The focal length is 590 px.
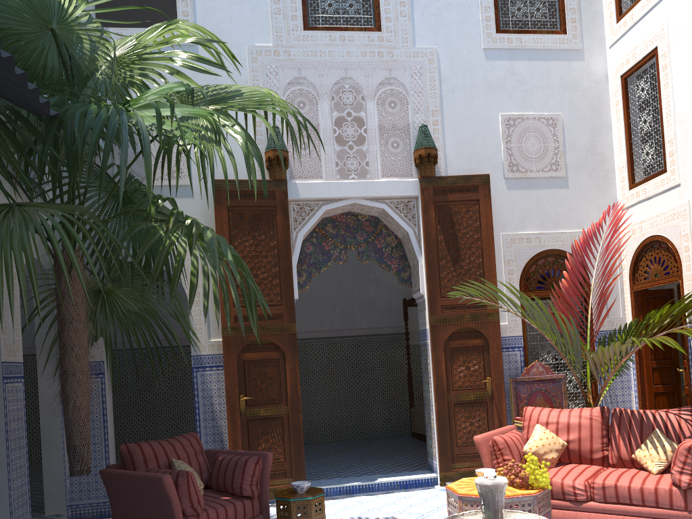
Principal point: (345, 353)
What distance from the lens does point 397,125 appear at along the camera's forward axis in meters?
4.87

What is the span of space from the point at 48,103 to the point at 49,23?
884mm

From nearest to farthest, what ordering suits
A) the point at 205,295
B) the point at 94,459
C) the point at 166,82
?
1. the point at 166,82
2. the point at 205,295
3. the point at 94,459

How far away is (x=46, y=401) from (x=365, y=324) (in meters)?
4.12

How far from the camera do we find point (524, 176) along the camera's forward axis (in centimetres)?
501

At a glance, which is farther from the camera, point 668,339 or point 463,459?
point 463,459

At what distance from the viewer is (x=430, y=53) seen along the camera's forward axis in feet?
16.2

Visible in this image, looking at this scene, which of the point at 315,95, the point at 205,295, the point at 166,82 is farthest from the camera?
the point at 315,95

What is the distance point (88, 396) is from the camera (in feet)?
10.9

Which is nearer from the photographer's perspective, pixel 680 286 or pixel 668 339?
pixel 668 339

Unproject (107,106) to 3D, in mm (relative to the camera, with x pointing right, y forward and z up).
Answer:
(-1057, 2620, 1091)

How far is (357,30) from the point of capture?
4.85 m

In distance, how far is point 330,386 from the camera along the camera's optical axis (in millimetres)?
7513

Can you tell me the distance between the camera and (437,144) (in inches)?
193

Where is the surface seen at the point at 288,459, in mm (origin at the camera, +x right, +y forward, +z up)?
(-449, 4595, -829)

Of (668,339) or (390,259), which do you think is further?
(390,259)

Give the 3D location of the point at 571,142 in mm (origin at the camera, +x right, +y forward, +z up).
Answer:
(1936, 5086, 1805)

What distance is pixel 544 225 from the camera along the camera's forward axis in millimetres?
5033

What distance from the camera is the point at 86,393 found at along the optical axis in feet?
11.0

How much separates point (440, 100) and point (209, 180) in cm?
202

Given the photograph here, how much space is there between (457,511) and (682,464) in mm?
1167

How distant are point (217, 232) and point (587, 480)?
10.2ft

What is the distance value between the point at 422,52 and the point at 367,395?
4.06 m
